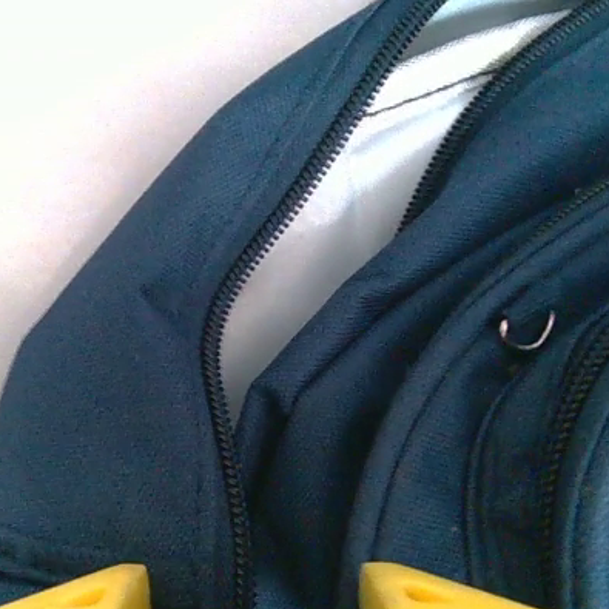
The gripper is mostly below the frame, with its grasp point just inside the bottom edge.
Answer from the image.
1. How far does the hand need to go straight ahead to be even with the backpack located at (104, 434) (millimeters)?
23 millimeters
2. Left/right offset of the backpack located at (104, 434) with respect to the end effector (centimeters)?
left by 2.7 centimeters
